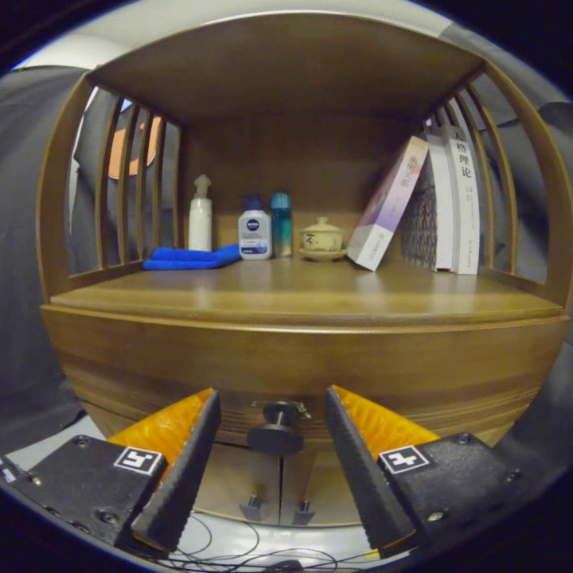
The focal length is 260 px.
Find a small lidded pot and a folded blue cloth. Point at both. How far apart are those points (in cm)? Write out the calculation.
Small lidded pot: at (321, 238), depth ≈ 40.6 cm
Folded blue cloth: at (190, 257), depth ≈ 37.5 cm
Gap in the image plane ≈ 20.9 cm
Depth gap = 40.6 - 37.5 = 3.1 cm
Distance = sqrt(gap in the image plane^2 + depth gap^2) = sqrt(20.9^2 + 3.1^2) = 21.1 cm
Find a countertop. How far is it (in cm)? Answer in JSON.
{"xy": [309, 298], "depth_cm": 19.4}
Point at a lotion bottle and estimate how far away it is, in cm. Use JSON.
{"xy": [255, 229], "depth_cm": 45.4}
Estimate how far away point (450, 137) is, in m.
0.238
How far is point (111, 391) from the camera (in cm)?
19.3
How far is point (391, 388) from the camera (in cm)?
15.0
